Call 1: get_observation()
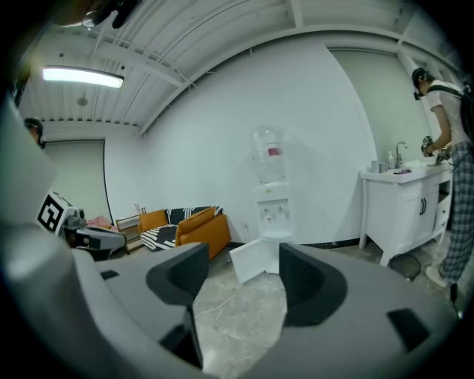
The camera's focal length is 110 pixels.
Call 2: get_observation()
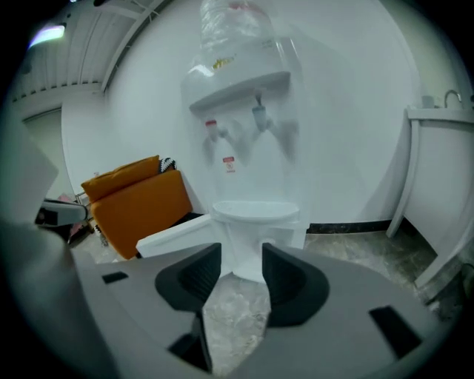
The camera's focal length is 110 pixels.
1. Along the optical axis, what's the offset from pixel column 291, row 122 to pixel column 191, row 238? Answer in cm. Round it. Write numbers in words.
Eighteen centimetres.
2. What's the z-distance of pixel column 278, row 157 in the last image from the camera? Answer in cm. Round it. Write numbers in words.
Twenty-four centimetres.
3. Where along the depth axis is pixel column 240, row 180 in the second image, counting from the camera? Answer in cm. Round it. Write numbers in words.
Thirty centimetres.
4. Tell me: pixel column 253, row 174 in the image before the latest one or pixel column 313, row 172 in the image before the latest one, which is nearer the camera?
Pixel column 313, row 172 in the image before the latest one.
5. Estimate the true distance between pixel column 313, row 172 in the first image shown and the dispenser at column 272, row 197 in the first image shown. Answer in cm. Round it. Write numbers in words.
Fifty-five centimetres.
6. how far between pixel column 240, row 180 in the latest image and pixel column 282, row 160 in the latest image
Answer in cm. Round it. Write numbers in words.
Twelve centimetres.
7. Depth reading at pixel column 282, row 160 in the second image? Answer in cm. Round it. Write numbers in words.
Twenty-three centimetres.
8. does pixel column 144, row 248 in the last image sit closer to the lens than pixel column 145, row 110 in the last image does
Yes.
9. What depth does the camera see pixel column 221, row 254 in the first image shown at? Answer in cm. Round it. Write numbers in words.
One hundred forty-two centimetres.
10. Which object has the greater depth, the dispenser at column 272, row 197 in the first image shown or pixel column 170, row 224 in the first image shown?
Pixel column 170, row 224 in the first image shown.
